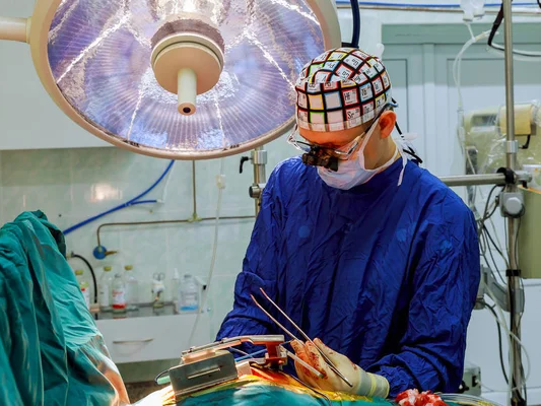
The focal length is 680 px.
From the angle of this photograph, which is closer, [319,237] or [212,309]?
[319,237]

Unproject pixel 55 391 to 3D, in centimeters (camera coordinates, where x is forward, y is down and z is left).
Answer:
(66, 18, 21)

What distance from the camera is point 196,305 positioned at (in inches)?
118

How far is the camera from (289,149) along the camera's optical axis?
3261 millimetres

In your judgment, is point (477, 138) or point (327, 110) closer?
point (327, 110)

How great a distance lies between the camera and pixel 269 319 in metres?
1.50

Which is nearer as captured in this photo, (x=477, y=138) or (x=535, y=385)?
(x=477, y=138)

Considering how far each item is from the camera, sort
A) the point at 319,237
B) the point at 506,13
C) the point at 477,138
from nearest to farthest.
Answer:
1. the point at 319,237
2. the point at 506,13
3. the point at 477,138

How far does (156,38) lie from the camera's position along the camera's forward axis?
2.66 feet

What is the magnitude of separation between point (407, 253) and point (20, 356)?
1.01 metres

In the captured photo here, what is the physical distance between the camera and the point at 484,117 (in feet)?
8.53

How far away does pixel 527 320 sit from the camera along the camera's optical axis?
3.63m

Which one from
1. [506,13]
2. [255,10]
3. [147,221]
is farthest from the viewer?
[147,221]

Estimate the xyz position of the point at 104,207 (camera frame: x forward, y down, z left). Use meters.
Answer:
(3.19, 0.02, 0.78)

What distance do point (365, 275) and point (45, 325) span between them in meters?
0.88

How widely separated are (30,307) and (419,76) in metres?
3.17

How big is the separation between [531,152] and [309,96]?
150 cm

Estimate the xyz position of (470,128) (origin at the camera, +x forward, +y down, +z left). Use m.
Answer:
(2.63, -0.29, -0.78)

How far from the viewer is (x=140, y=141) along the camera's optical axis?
93 centimetres

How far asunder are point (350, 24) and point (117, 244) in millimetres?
1457

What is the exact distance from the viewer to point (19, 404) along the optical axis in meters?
0.51

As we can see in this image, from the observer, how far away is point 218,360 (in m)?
0.93

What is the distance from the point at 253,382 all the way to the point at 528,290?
10.0 ft
